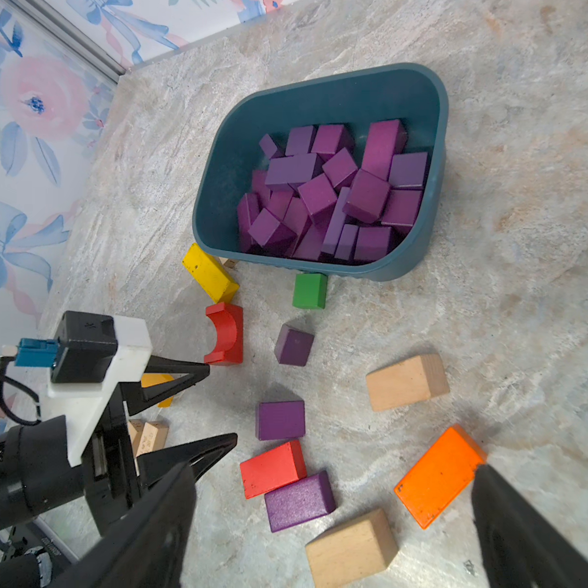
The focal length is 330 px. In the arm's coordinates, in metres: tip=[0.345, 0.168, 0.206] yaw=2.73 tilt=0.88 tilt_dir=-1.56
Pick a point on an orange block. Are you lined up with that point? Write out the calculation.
Orange block: pixel (441, 472)
Where the gripper would land, going straight down: (444, 438)
Error right in the picture ≈ -0.003 m
Error up in the picture ≈ -0.021 m
Picture right, in the arm's axes = (cos(yaw), sin(yaw)) = (cos(2.73), sin(2.73)) = (-0.916, 0.400)
Picture up, in the arm's axes = (-sin(yaw), cos(yaw)) = (-0.400, -0.916)
Move = error right × picture right + error up × picture up = -0.003 × (-0.916, 0.400) + (-0.021) × (-0.400, -0.916) = (0.011, 0.018) m
Target = tip + move = (0.345, 0.168) + (0.011, 0.018) = (0.356, 0.186) m
Length of the move = √(0.011² + 0.018²) = 0.021 m
Lined up (within 0.02 m)? 0.021 ≥ 0.02, so no
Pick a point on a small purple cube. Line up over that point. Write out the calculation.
Small purple cube: pixel (298, 503)
Where the gripper would land, going straight down: (444, 438)
Error right in the picture ≈ -0.129 m
Error up in the picture ≈ -0.054 m
Picture right, in the arm's axes = (cos(yaw), sin(yaw)) = (cos(2.73), sin(2.73)) = (-0.916, 0.400)
Picture up, in the arm's axes = (-sin(yaw), cos(yaw)) = (-0.400, -0.916)
Move = error right × picture right + error up × picture up = -0.129 × (-0.916, 0.400) + (-0.054) × (-0.400, -0.916) = (0.140, -0.002) m
Target = tip + move = (0.345, 0.168) + (0.140, -0.002) = (0.485, 0.166) m
Length of the move = √(0.140² + (-0.002)²) = 0.140 m
Lined up before moving (within 0.02 m)? 0.140 ≥ 0.02, so no
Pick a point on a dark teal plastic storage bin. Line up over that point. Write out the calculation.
Dark teal plastic storage bin: pixel (399, 90)
Where the gripper would land, going straight down: (444, 438)
Error right in the picture ≈ -0.005 m
Error up in the picture ≈ 0.251 m
Picture right, in the arm's axes = (cos(yaw), sin(yaw)) = (cos(2.73), sin(2.73)) = (-0.916, 0.400)
Picture up, in the arm's axes = (-sin(yaw), cos(yaw)) = (-0.400, -0.916)
Move = error right × picture right + error up × picture up = -0.005 × (-0.916, 0.400) + 0.251 × (-0.400, -0.916) = (-0.096, -0.232) m
Target = tip + move = (0.345, 0.168) + (-0.096, -0.232) = (0.249, -0.064) m
Length of the move = √((-0.096)² + (-0.232)²) = 0.251 m
Lined up before moving (within 0.02 m)? 0.251 ≥ 0.02, so no
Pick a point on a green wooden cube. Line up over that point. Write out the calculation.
Green wooden cube: pixel (310, 282)
Where the gripper would land, going straight down: (444, 438)
Error right in the picture ≈ -0.119 m
Error up in the picture ≈ 0.129 m
Picture right, in the arm's axes = (cos(yaw), sin(yaw)) = (cos(2.73), sin(2.73)) = (-0.916, 0.400)
Picture up, in the arm's axes = (-sin(yaw), cos(yaw)) = (-0.400, -0.916)
Move = error right × picture right + error up × picture up = -0.119 × (-0.916, 0.400) + 0.129 × (-0.400, -0.916) = (0.057, -0.166) m
Target = tip + move = (0.345, 0.168) + (0.057, -0.166) = (0.402, 0.002) m
Length of the move = √(0.057² + (-0.166)²) = 0.176 m
Lined up before moving (within 0.02 m)? 0.176 ≥ 0.02, so no
